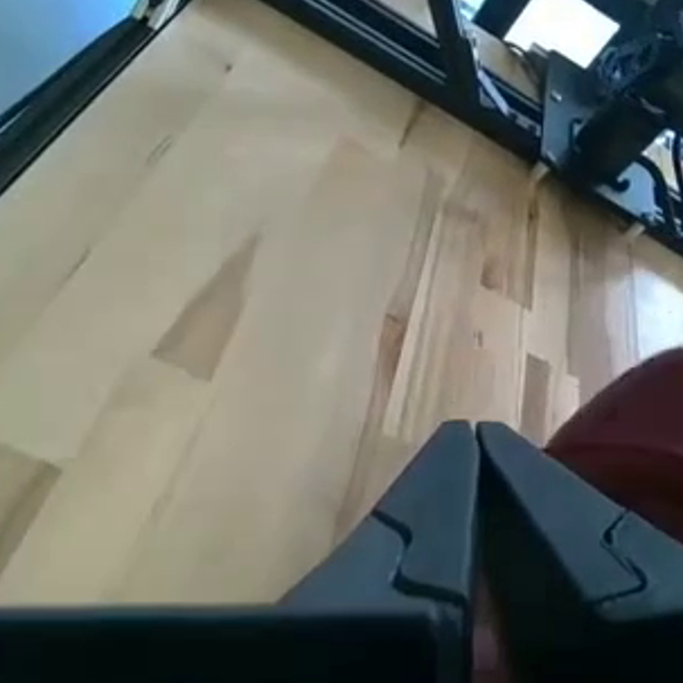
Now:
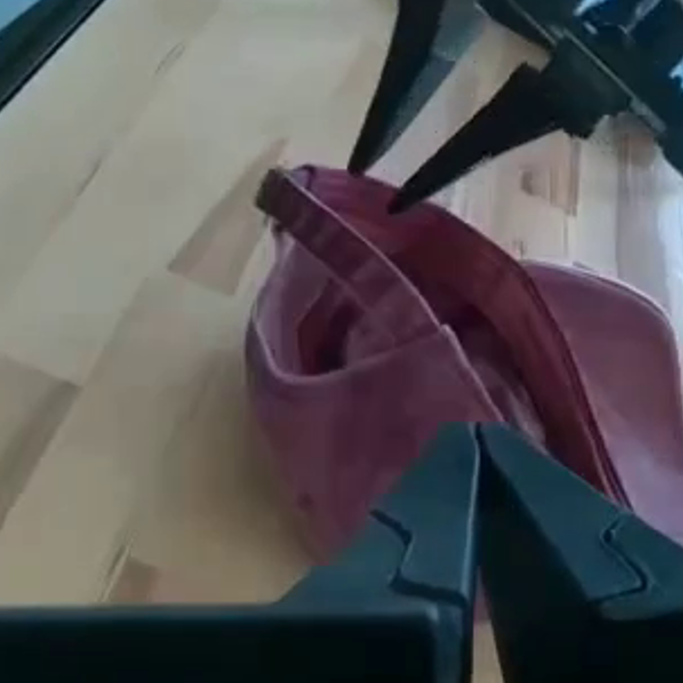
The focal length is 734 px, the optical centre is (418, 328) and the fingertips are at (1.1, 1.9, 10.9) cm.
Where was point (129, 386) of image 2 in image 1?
[112, 469]
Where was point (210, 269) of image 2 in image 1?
[190, 356]
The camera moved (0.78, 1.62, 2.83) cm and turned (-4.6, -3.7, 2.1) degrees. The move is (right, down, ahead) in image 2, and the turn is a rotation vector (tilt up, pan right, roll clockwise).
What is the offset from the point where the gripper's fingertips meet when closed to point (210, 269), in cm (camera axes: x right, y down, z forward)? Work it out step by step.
Same point in image 1: (190, 356)
Lens distortion: small
Corrected for the turn = (190, 356) rotated by (4.6, 3.7, -2.1) degrees = (241, 304)
Disparity in y = 304 − 269 = 35 px
Pixels from centre = 304 − 328 = -24 px
Depth = (focal length × move down − pixels from centre × move ahead) / disparity = (734 × 1.62 − (-24) × 2.83) / 35 = (1189.08 − (-67.92)) / 35 = 1257 / 35 = 35.9 cm
Right of the camera = (x − centre x) × depth / focal length = (210 − 418) × 35.9 / 734 = -10.2 cm
Down from the camera = (y − centre y) × depth / focal length = (269 − 328) × 35.9 / 734 = -2.9 cm
From the fingertips = (right, down, depth) − fingertips = (-10.2, -2.9, 35.9) − (1.1, 1.9, 10.9) = (-11.3, -4.8, 25.0) cm
Is that point where the fingertips would close? no
